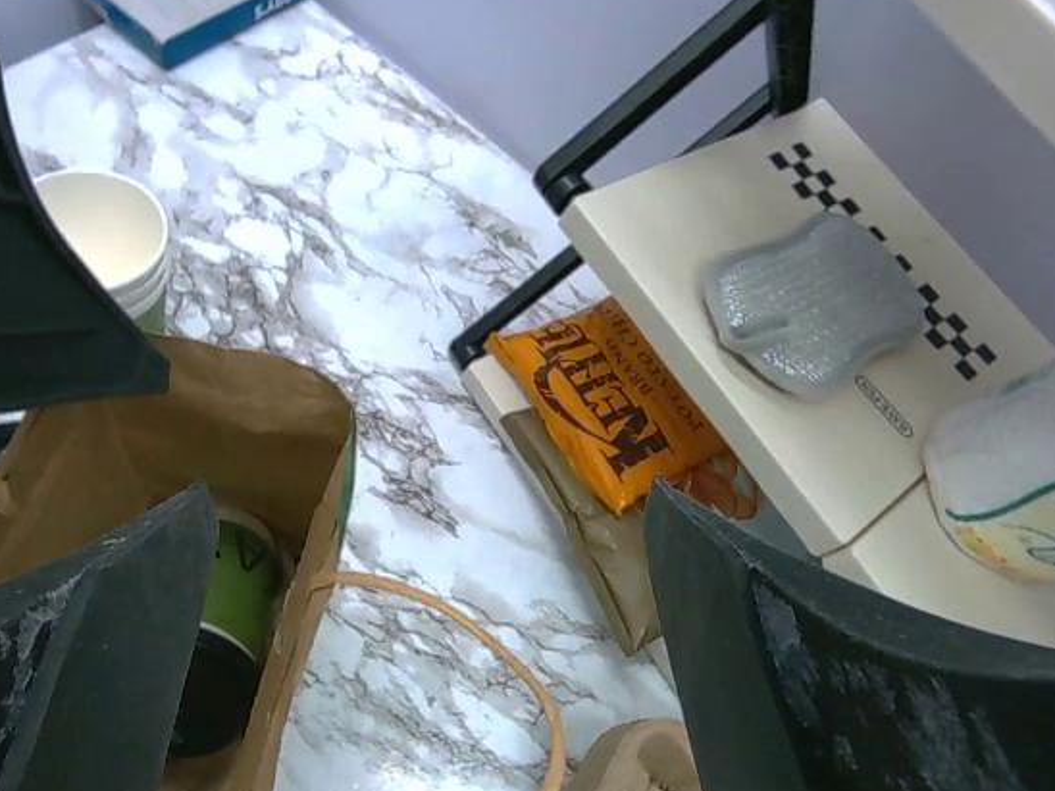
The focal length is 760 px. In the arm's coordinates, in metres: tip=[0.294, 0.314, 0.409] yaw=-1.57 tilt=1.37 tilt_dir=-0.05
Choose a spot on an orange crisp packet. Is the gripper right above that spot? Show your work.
Orange crisp packet: at (617, 412)
Going straight down, the gripper lands at: (298, 719)
Offset right in the picture ~ 0.205 m
Offset up in the picture ~ 0.204 m
Picture right, in the arm's axes = (cos(yaw), sin(yaw)) = (cos(-1.57), sin(-1.57)) = (0.001, -1.000)
Picture up, in the arm's axes = (-sin(yaw), cos(yaw)) = (1.000, 0.001)
Move = offset right * picture right + offset up * picture up = 0.205 * (0.001, -1.000) + 0.204 * (1.000, 0.001) = (0.204, -0.205) m
New position = tip + move = (0.294, 0.314) + (0.204, -0.205) = (0.498, 0.109) m
Length of the move = sqrt(0.204**2 + (-0.205)**2) = 0.289 m
Lined up (within 0.02 m)? 0.289 >= 0.02, so no
